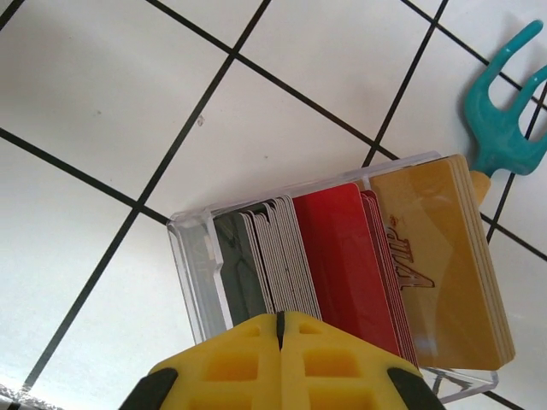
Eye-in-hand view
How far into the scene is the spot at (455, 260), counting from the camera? 14.6 cm.
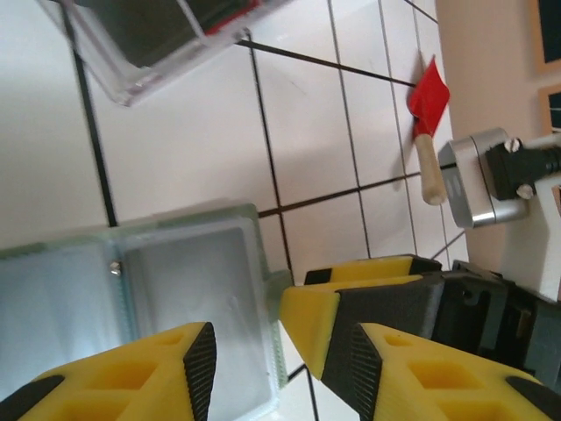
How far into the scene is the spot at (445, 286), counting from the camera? 12.3 cm.
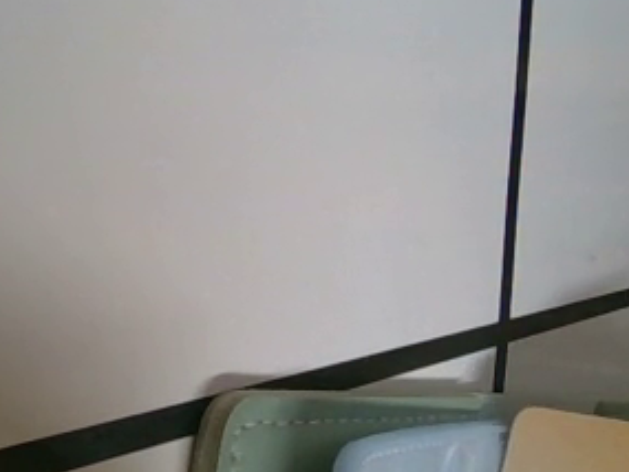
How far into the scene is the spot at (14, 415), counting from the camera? 7.5 cm.
